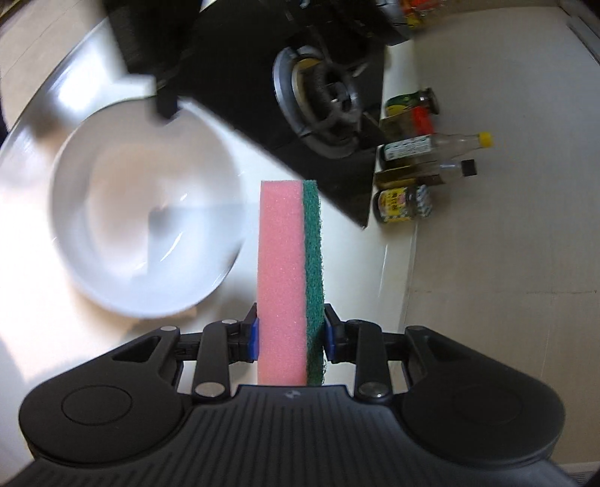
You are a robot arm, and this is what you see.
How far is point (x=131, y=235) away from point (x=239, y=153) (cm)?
17.2cm
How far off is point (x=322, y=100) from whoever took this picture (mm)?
398mm
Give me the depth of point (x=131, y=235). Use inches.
9.9in
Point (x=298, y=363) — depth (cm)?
11.4cm
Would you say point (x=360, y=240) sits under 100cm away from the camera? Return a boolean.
true
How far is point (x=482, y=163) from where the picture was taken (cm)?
47.9cm
